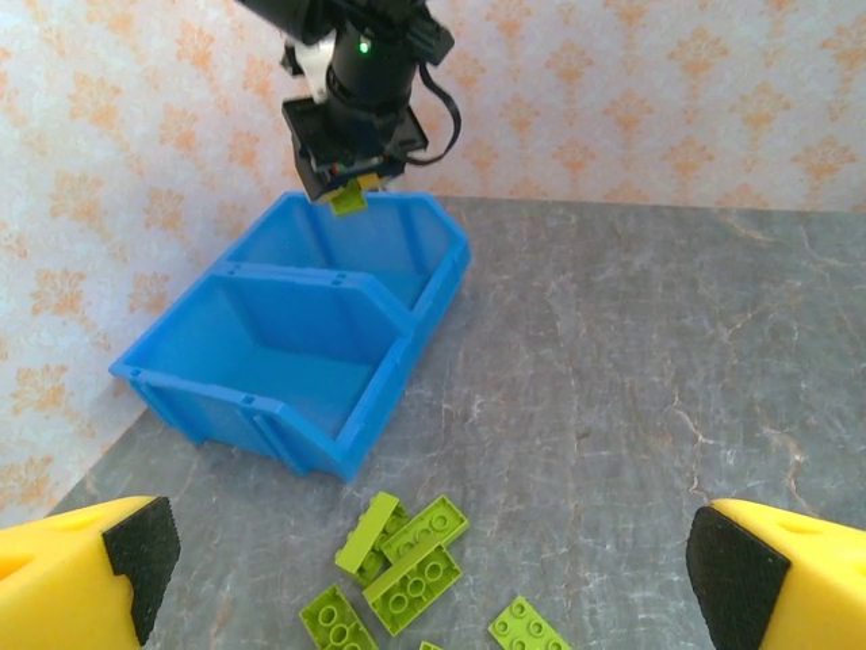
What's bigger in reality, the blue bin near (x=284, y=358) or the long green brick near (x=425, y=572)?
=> the blue bin
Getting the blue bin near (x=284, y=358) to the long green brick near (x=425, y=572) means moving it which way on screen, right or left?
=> right
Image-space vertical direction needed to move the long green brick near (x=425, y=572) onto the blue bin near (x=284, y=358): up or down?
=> up
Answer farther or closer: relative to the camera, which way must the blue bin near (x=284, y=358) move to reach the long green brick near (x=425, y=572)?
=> closer
